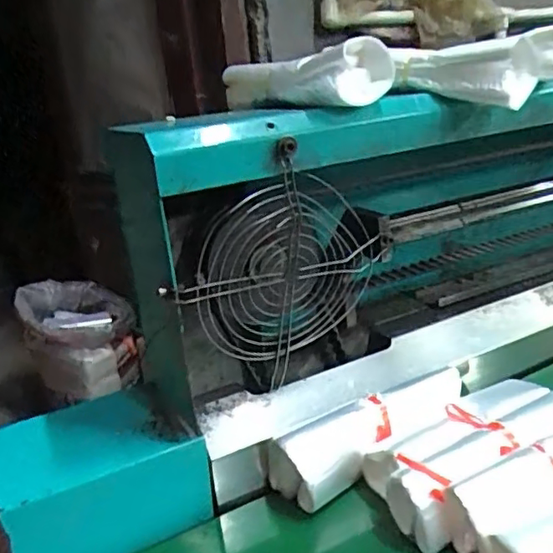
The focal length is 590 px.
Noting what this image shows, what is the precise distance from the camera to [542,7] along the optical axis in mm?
1609

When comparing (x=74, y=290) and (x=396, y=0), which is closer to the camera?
(x=396, y=0)

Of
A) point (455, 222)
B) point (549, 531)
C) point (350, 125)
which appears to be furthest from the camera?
point (455, 222)

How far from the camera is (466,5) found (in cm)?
145.9

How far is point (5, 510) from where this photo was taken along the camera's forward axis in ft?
1.50

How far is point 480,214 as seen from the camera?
0.63 m

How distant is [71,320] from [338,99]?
5.314 ft

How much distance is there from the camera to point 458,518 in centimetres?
46.6

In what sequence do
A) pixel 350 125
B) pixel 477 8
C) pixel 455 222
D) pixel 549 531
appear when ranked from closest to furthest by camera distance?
pixel 549 531 < pixel 350 125 < pixel 455 222 < pixel 477 8

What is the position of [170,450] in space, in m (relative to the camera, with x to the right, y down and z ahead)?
(-0.090, 0.148, 0.509)

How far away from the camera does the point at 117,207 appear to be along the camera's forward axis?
1909 mm

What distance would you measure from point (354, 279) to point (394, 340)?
0.330 ft

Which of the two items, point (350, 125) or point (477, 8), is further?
point (477, 8)

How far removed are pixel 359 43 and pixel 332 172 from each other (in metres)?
0.11

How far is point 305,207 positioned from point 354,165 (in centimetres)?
5.7

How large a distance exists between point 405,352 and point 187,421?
242 millimetres

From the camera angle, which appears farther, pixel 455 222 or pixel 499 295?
pixel 499 295

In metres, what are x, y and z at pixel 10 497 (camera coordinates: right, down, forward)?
(-0.207, 0.171, 0.465)

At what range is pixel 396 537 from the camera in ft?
1.62

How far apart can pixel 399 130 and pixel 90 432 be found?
384 mm

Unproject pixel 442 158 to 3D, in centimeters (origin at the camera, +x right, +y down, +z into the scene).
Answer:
(15.7, -11.2, 56.1)

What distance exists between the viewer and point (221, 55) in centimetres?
143.1

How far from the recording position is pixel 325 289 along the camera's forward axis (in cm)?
54.4
